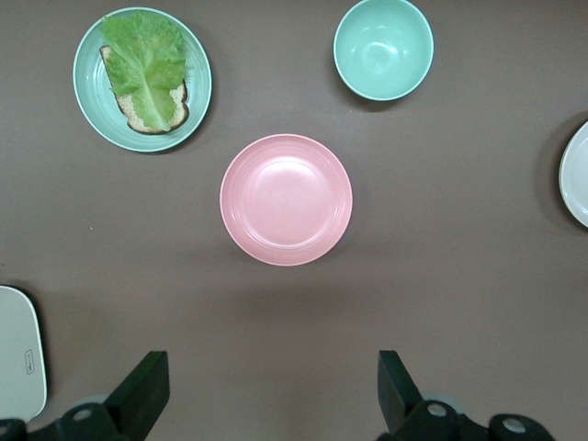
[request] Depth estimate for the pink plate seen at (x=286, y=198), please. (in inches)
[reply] 21.8 in
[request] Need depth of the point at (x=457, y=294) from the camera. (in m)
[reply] 0.576 m
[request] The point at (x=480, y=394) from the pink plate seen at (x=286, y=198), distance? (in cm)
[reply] 46.7 cm
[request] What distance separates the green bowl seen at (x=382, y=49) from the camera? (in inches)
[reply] 20.5 in
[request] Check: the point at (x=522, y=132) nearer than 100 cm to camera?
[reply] yes
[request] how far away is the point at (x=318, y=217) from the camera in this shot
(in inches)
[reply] 21.9 in
